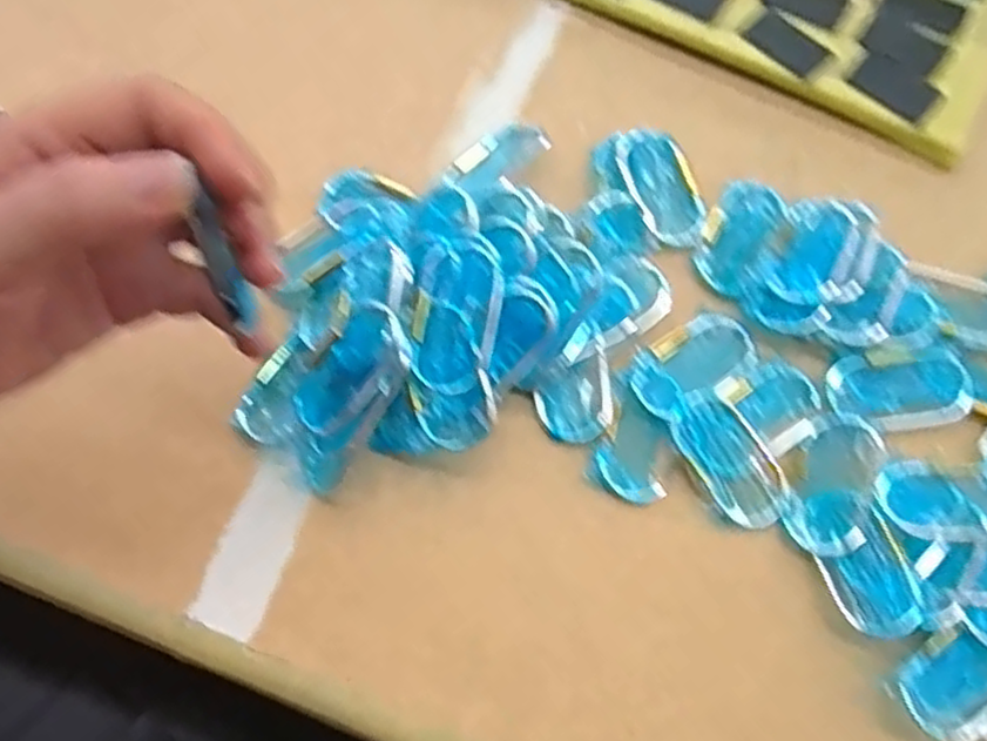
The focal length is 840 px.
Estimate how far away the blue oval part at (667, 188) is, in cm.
38.7
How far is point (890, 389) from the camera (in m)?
0.351
